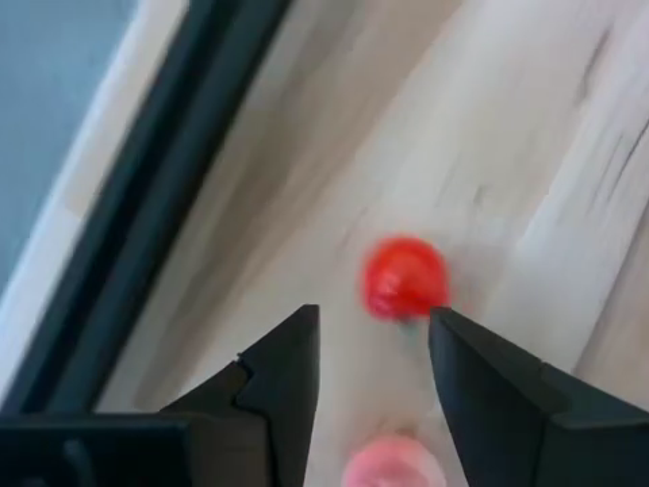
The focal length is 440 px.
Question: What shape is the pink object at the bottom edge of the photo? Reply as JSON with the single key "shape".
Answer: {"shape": "round"}

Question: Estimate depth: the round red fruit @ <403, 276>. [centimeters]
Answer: 11.4 cm

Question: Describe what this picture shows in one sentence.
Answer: A black two-fingered gripper is above a pale wooden surface with a small shiny red object and a pink one on it, and a dark rail runs along the left.

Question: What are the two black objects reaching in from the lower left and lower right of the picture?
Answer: gripper fingers

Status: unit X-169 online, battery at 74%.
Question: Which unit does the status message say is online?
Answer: X-169

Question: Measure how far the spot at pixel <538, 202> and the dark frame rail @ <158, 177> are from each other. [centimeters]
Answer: 10.2 cm

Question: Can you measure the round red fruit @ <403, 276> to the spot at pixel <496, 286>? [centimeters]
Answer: 2.8 cm

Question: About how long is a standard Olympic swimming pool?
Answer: 50 metres

